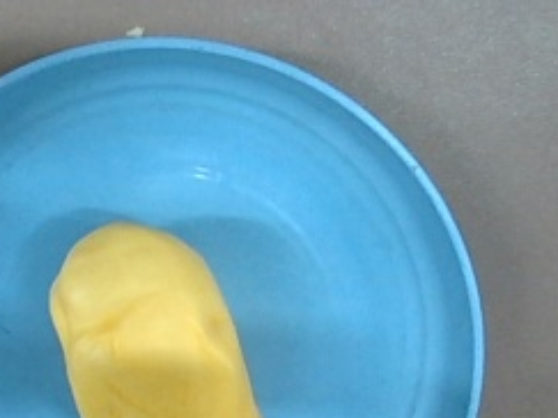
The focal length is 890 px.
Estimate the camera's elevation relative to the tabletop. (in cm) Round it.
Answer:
28 cm
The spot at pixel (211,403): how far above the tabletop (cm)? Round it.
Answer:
5 cm
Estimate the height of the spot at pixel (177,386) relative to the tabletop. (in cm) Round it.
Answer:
5 cm
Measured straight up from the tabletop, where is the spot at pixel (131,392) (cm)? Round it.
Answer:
6 cm
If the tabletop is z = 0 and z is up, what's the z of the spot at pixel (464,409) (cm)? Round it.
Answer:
2 cm
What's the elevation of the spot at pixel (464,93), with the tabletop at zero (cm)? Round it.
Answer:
0 cm
